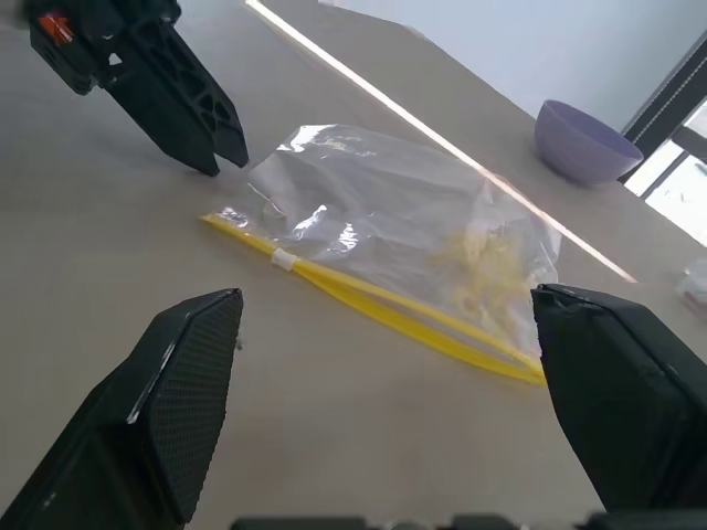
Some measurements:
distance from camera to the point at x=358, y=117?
roughly 429 mm
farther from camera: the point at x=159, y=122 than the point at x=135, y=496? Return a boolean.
true
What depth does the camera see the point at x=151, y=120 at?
roughly 229 mm
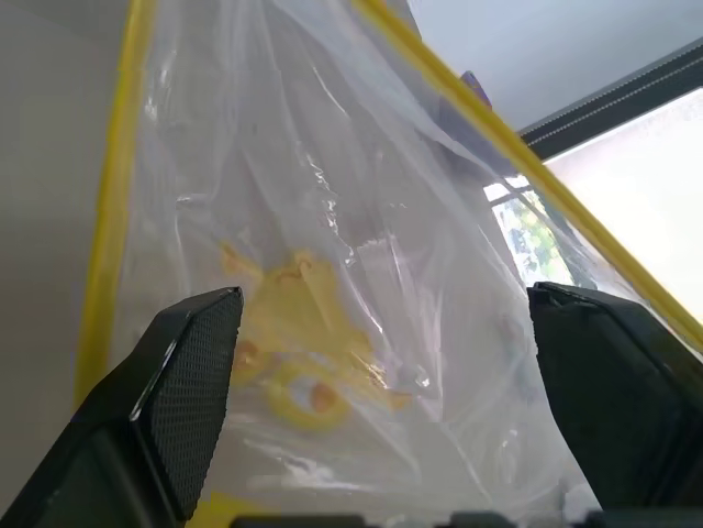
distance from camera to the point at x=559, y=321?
roughly 87 mm
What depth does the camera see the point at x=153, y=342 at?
roughly 70 mm
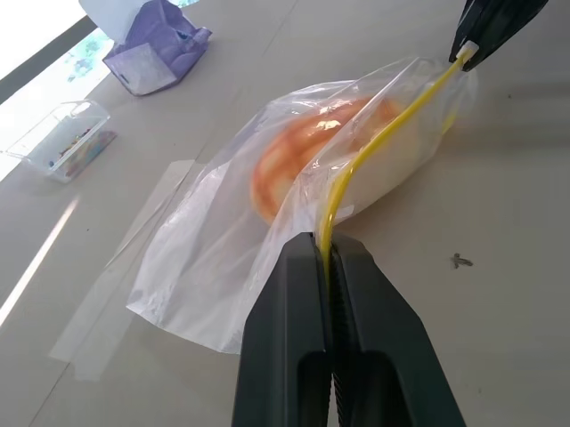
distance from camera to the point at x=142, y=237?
roughly 271 mm
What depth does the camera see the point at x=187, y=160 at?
roughly 319 mm
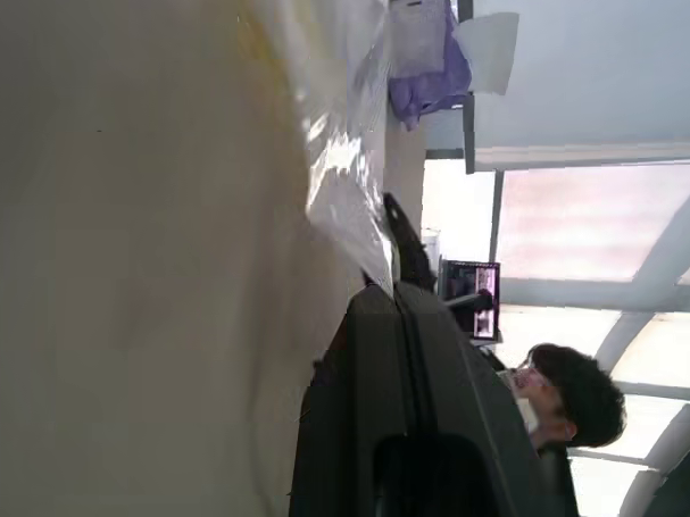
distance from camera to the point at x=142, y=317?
roughly 135 mm
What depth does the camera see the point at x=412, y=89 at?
roughly 482 mm
